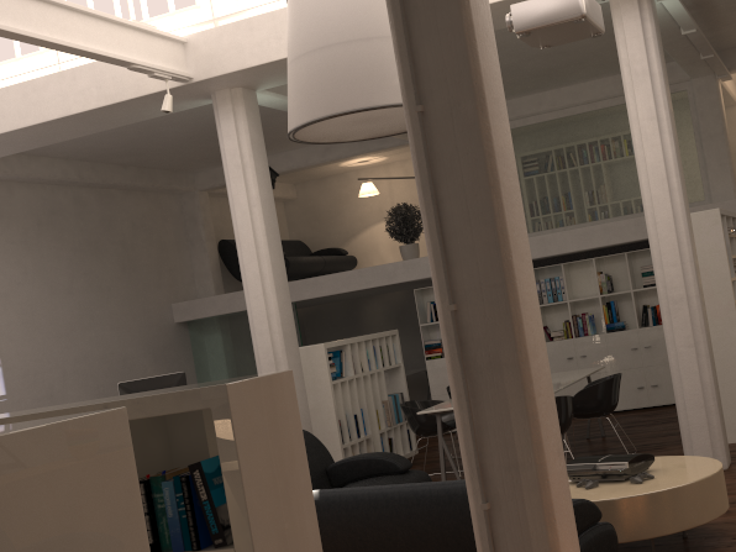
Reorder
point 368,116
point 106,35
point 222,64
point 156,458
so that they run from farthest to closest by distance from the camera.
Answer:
point 222,64
point 106,35
point 368,116
point 156,458

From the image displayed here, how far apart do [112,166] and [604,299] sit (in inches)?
328

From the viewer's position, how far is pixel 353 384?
1412cm

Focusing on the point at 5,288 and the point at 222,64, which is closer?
the point at 222,64

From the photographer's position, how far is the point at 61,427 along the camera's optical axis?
342cm

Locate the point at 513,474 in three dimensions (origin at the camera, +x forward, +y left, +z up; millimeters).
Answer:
(5062, -678, -931)

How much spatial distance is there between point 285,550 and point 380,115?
15.8 ft

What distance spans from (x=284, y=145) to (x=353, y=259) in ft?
15.2

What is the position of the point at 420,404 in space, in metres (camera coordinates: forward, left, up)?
(13.91, -0.67, -1.64)

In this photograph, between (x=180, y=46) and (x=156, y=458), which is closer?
(x=156, y=458)

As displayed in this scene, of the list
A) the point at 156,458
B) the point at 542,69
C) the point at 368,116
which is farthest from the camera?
the point at 542,69

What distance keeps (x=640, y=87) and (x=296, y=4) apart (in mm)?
3977

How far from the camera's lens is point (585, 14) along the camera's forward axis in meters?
7.94

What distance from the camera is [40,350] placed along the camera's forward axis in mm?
16665

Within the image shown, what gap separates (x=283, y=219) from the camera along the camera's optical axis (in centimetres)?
2426

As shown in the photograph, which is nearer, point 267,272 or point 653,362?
point 267,272

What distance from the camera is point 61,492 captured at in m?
3.37

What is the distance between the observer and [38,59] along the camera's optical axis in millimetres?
14486

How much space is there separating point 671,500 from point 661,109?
481 centimetres

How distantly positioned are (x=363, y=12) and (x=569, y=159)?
1003cm

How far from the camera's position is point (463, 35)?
511cm

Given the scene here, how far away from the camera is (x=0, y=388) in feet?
51.9

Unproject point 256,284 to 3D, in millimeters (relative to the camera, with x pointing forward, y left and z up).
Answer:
(12818, 1284, -104)
